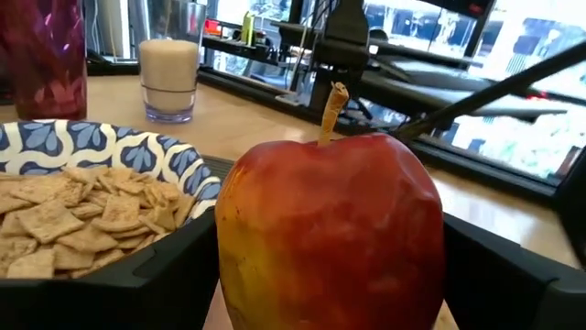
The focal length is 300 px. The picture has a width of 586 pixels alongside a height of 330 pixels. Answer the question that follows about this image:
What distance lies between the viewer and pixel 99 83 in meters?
0.50

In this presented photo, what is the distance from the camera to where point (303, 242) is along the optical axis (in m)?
0.07

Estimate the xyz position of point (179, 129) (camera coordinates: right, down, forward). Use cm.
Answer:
(-15.3, -5.1, 39.1)

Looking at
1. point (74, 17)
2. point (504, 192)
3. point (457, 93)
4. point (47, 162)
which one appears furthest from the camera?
point (457, 93)

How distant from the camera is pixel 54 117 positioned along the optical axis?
0.32m

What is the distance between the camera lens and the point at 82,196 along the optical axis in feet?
0.55

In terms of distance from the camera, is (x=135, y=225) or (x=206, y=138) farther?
(x=206, y=138)

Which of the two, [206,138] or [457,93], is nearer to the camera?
[206,138]

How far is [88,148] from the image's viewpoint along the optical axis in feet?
0.73

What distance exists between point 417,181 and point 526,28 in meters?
3.21

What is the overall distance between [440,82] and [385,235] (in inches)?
30.69

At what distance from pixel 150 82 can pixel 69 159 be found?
0.18 metres

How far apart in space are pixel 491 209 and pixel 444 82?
487mm

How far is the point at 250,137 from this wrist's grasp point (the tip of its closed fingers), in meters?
0.32

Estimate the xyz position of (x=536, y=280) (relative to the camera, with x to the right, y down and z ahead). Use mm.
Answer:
(49, 23, 60)

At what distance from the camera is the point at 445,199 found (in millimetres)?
358

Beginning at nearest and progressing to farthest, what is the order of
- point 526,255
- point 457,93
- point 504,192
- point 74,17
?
point 526,255 < point 74,17 < point 504,192 < point 457,93

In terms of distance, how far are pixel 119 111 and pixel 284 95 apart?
0.28 metres

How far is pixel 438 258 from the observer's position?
79 millimetres

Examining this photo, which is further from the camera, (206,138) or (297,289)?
(206,138)

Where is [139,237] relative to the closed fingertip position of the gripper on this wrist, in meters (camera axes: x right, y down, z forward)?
(-0.094, 0.018, 0.048)

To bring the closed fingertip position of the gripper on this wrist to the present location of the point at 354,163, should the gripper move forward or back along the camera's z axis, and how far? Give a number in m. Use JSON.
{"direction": "back", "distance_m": 0.032}

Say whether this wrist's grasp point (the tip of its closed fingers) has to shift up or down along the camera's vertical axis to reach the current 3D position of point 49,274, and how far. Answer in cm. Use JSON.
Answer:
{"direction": "down", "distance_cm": 2.5}

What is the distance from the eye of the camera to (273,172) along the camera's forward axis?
0.08m

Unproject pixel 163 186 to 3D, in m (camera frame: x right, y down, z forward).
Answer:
(-0.091, 0.013, 0.204)

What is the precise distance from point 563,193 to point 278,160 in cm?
45.3

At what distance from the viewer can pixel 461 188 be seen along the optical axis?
39.9cm
